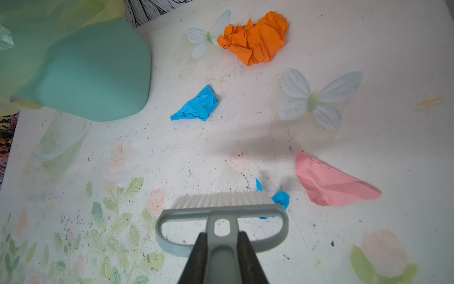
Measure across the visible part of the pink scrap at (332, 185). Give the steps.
Real size ≈ 4.8 cm
Edges: (323, 206), (340, 171)
Apparent size = √((340 - 323)² + (206 - 171)²) = 39 px
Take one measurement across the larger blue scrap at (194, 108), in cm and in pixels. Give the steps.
Real size ≈ 5.0 cm
Edges: (188, 101), (205, 120)
Apparent size = √((205 - 188)² + (120 - 101)²) = 25 px
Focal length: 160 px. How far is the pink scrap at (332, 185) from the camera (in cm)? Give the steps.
Distance = focal length · real size / apparent size = 160 · 4.8 / 39 = 19.7 cm
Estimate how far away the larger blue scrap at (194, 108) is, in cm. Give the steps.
Distance = focal length · real size / apparent size = 160 · 5.0 / 25 = 32.0 cm
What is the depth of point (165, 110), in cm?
33.5
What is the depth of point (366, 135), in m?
0.21
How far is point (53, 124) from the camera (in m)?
0.48
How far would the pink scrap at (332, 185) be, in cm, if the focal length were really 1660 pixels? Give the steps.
Distance = focal length · real size / apparent size = 1660 · 4.8 / 39 = 204.3 cm
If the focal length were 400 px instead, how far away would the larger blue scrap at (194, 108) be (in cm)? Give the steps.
Distance = focal length · real size / apparent size = 400 · 5.0 / 25 = 80.0 cm
